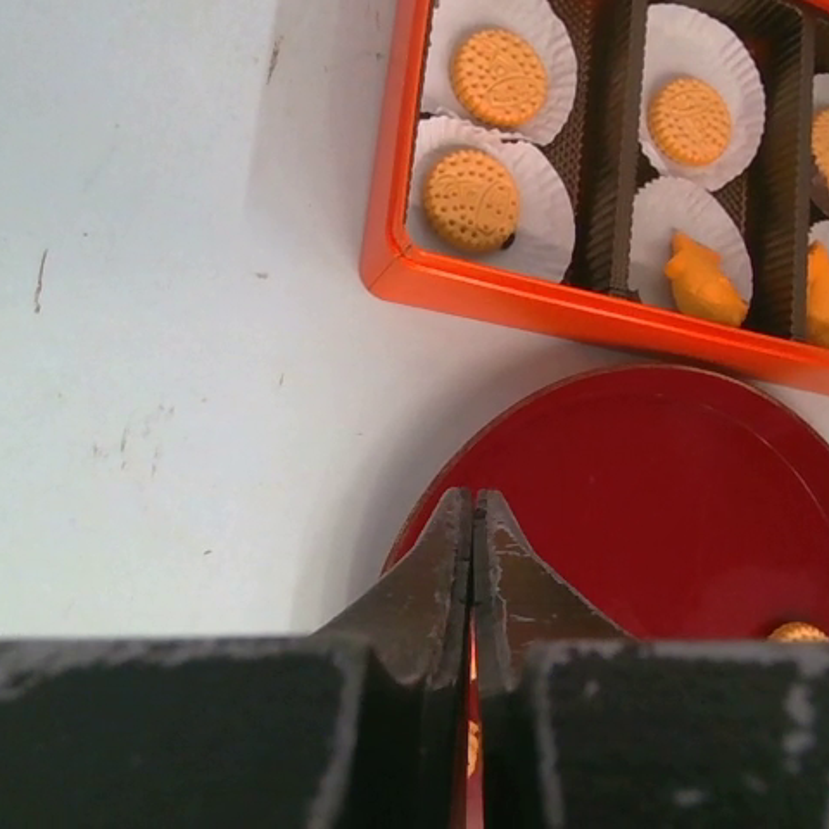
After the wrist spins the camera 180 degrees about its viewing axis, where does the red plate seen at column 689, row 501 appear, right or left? left
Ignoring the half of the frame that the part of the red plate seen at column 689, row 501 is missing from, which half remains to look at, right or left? right
